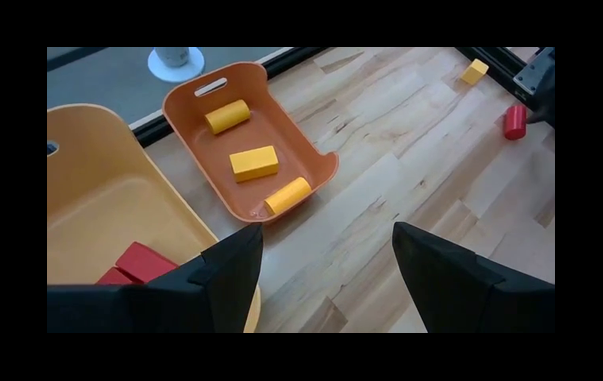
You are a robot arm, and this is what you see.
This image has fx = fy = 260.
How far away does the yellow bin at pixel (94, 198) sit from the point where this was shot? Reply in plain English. From the lens, the yellow bin at pixel (94, 198) is about 31.9 cm away.
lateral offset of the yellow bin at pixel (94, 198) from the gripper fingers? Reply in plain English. Relative to the jaws, the side-to-side position of the yellow bin at pixel (94, 198) is 27.2 cm to the left.
